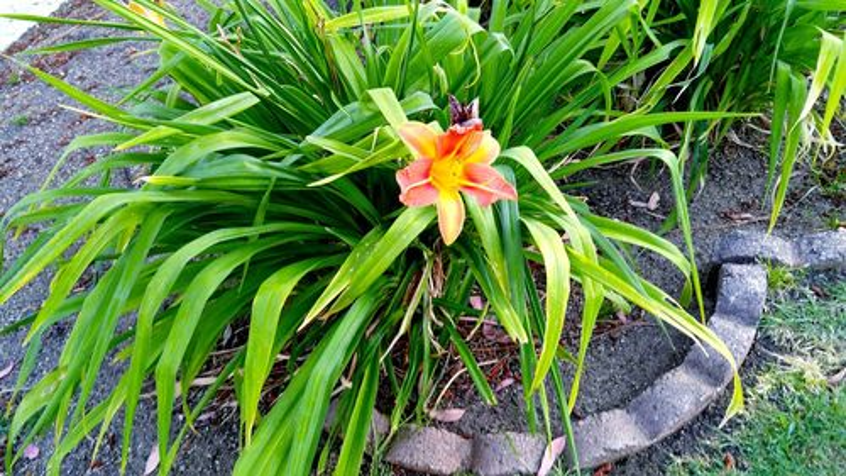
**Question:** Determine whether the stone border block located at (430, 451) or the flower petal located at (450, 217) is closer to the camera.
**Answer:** the flower petal

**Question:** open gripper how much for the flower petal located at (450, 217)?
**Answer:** around 0.1 ft

